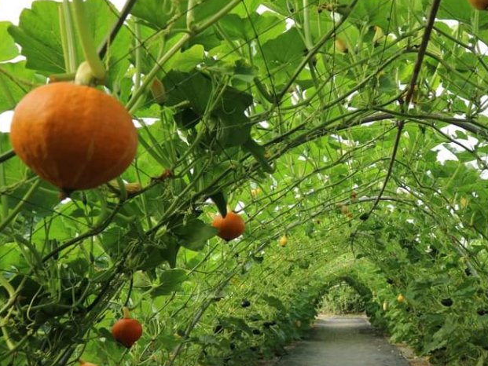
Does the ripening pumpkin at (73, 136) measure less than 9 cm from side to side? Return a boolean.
False

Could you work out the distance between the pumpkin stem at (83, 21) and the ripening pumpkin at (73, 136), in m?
Around 0.22 m, point to point.

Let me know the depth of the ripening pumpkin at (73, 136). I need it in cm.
Somewhere near 88 cm.

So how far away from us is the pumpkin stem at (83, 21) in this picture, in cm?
The depth is 97 cm.

